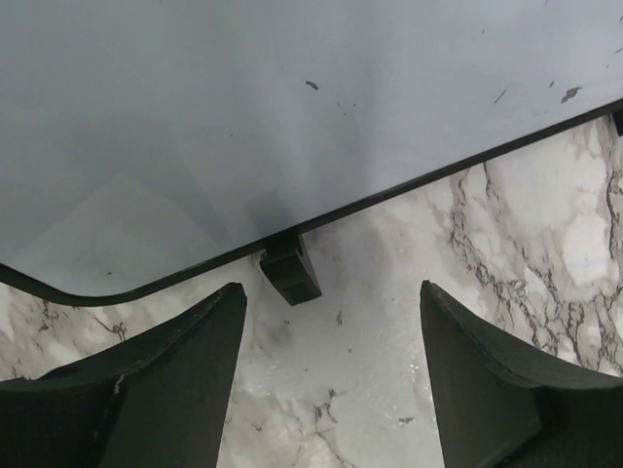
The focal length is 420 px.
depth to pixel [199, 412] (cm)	10.4
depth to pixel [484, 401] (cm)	7.5
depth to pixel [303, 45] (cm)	8.8
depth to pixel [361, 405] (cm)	18.2
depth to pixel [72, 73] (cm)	8.0
